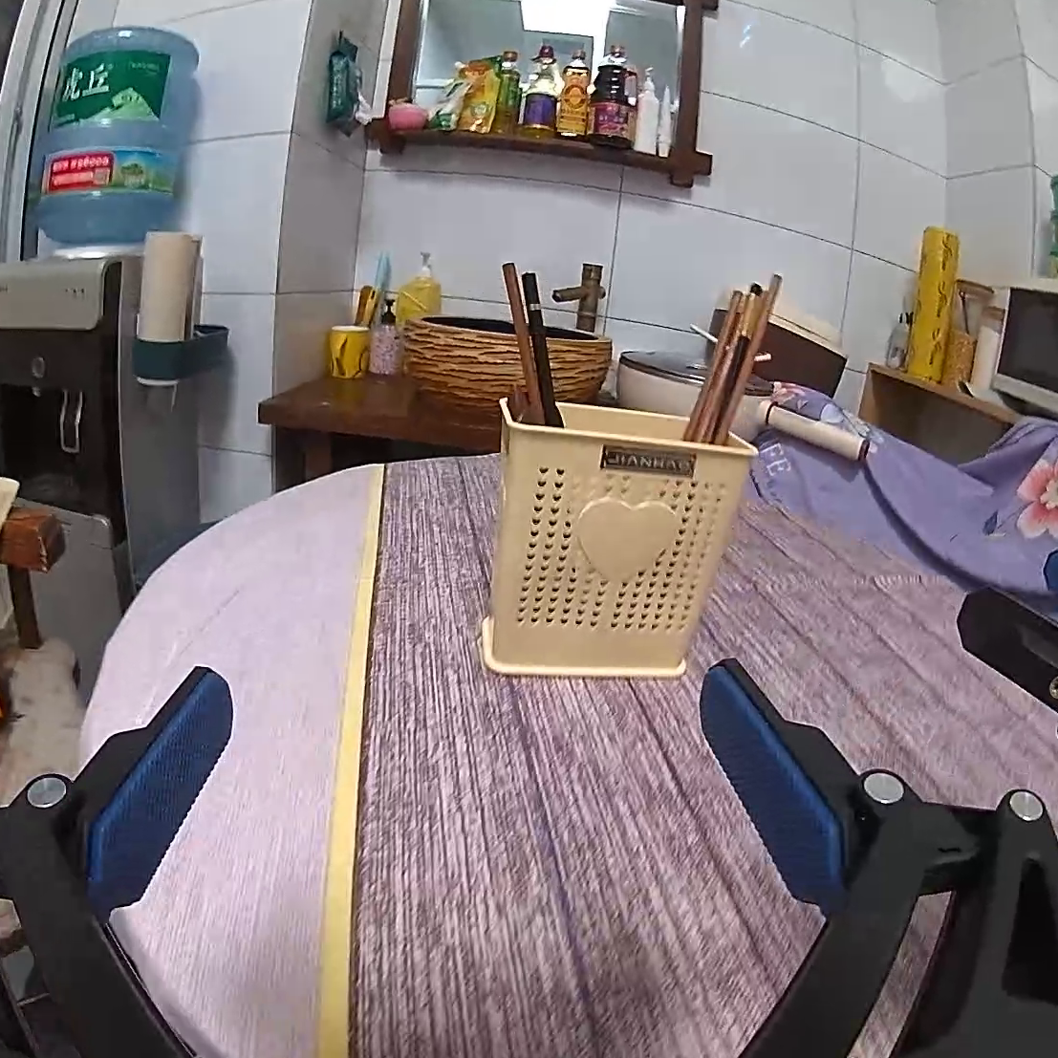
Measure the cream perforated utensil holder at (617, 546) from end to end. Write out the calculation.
Physical size ~ 16.8 cm
Edge pixels: (607, 675), (629, 410)
Size in the image = sqrt((629 - 607)**2 + (675 - 410)**2) = 266 px
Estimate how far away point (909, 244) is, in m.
1.06
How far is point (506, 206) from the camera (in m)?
1.21
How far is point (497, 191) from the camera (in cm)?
120.1
